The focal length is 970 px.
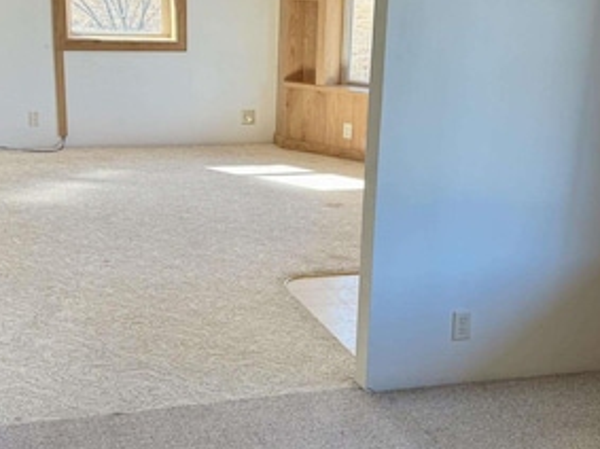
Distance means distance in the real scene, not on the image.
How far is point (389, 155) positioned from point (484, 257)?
541 mm

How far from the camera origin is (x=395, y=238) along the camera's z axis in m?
3.30

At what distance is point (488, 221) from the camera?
340 cm

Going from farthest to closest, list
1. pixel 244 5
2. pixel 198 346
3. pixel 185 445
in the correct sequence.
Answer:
pixel 244 5
pixel 198 346
pixel 185 445

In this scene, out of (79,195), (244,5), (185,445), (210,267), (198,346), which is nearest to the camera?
(185,445)

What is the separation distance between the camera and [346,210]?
6.00 m

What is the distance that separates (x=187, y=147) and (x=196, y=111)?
12.0 inches

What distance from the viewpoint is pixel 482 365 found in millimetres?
3541

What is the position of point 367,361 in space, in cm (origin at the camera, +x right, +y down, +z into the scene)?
(24, 48, 341)

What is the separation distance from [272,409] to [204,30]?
508 cm

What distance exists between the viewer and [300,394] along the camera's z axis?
3.40 metres

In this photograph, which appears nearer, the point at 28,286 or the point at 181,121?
the point at 28,286

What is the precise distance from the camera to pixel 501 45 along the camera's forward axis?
128 inches

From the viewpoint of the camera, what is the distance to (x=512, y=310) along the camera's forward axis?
3.51m

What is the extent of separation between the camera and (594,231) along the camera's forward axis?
353 cm

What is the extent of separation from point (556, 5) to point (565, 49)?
152 millimetres

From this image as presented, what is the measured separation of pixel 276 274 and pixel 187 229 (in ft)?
3.00

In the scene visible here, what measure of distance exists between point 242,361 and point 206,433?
61 centimetres

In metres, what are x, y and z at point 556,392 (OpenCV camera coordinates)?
(0.92, 0.61, 3.48)

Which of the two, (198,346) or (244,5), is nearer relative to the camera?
(198,346)

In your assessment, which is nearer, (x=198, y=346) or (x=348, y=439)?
(x=348, y=439)

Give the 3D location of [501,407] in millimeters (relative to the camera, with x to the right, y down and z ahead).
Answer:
(696, 635, 3343)

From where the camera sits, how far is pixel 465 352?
11.5 feet
